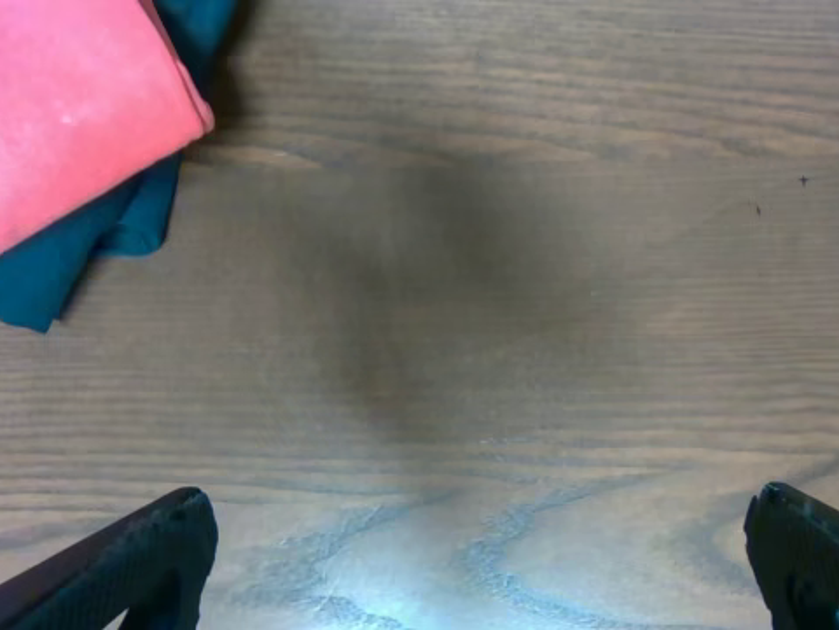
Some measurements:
The camera sees the navy cloth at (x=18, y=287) at a depth of 0.252 m.
Lining my fingers up with the navy cloth takes a sideways move of 0.208 m to the left.
